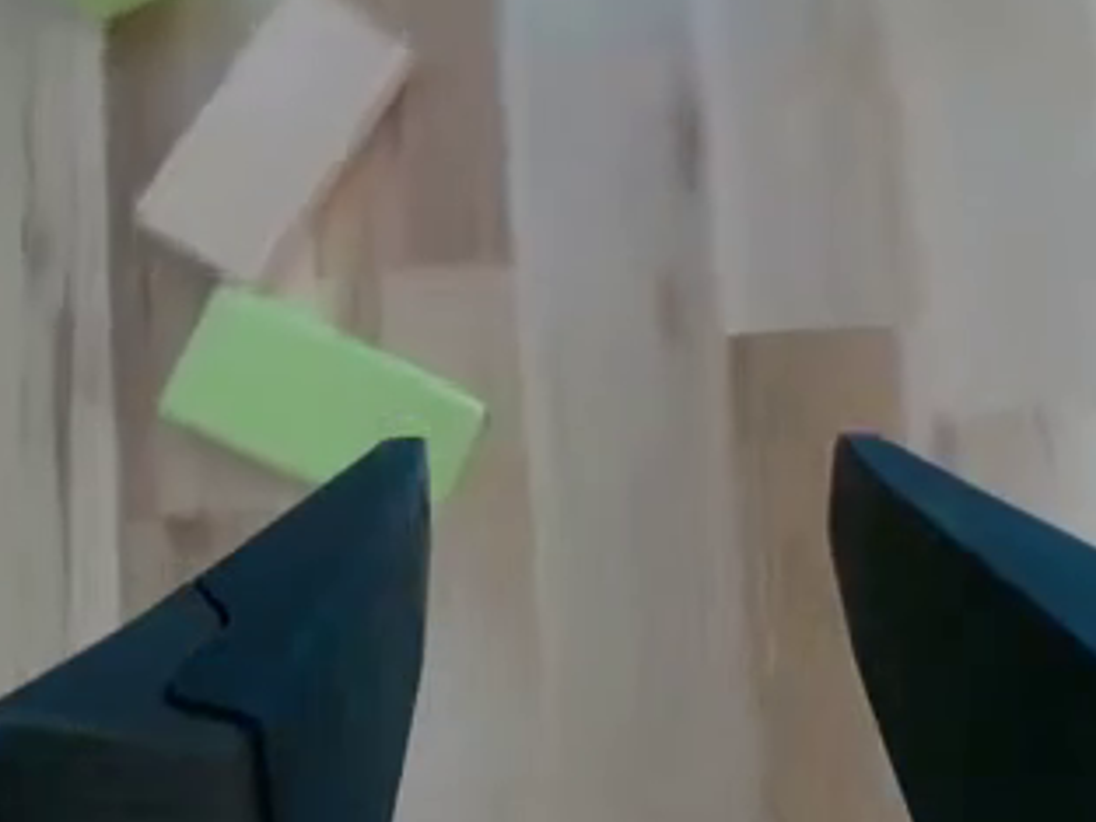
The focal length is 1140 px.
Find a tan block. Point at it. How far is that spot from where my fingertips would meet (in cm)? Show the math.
Where the fingertips would meet: at (645, 485), depth ~ 10.9 cm
Tan block: at (274, 131), depth ~ 24.3 cm
Forward = object depth - fingertip depth = 24.3 - 10.9 = 13.4 cm
Right of the fingertips ~ -6.6 cm
Down from the fingertips ~ -5.3 cm
Distance = sqrt(forward**2 + right**2 + down**2) = sqrt(13.4**2 + (-6.6)**2 + (-5.3)**2) = 15.8 cm
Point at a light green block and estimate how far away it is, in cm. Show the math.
Location: (313, 397)
Edge pixels: (191, 339), (461, 474)
Apparent size = sqrt((461 - 191)**2 + (474 - 339)**2) = 302 px
True size ~ 6.4 cm
Distance = focal length * true size / apparent size = 1140 * 6.4 / 302 = 24.2 cm
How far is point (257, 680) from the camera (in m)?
0.063
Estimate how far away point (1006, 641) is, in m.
0.072
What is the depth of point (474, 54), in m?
0.249
